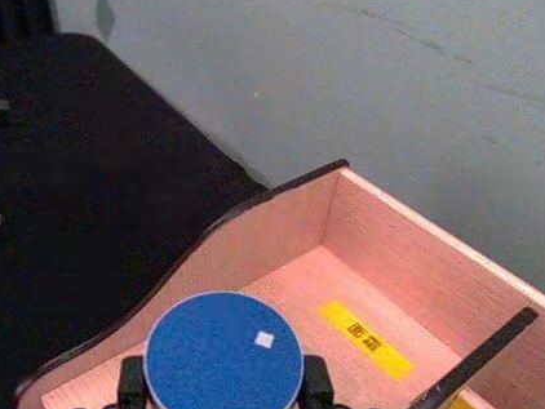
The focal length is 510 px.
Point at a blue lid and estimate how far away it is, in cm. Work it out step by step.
Location: (224, 356)
Edges: (145, 362), (302, 362)
Apparent size = 302 - 145 = 157 px
Actual size ≈ 4.6 cm
Distance from the camera = focal length × actual size / apparent size = 510 × 4.6 / 157 = 14.9 cm
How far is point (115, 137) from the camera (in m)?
0.537
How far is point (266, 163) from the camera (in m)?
0.471
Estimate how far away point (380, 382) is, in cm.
22.9
